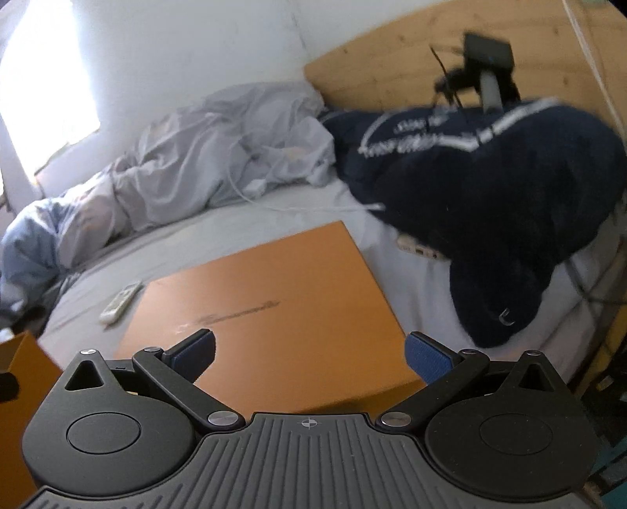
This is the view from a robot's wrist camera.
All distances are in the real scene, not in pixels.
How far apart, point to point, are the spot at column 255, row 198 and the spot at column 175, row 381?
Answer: 70.7 centimetres
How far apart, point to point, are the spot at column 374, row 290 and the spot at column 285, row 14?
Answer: 151.2 centimetres
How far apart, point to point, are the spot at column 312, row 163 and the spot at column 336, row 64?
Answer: 57.5 centimetres
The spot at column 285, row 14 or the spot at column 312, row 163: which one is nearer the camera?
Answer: the spot at column 312, row 163
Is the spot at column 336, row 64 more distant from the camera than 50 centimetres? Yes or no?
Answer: yes
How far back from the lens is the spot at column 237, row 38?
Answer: 105.4 centimetres
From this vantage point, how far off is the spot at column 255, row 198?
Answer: 73.9 centimetres
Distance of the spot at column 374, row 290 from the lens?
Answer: 23.8 centimetres
